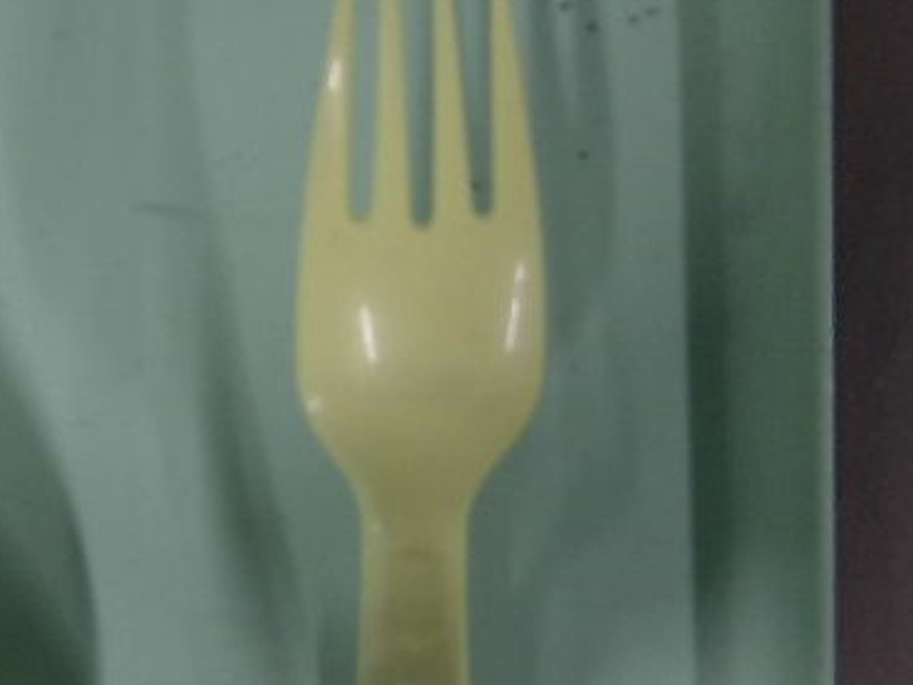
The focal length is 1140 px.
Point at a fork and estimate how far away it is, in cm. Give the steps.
Location: (419, 314)
Edge pixels: (316, 433), (520, 433)
Apparent size = 520 - 316 = 204 px
Real size: about 2.5 cm
Depth = focal length * real size / apparent size = 1140 * 2.5 / 204 = 14.0 cm
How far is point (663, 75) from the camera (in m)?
0.150
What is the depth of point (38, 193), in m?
0.149
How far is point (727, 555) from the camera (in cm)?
16.1
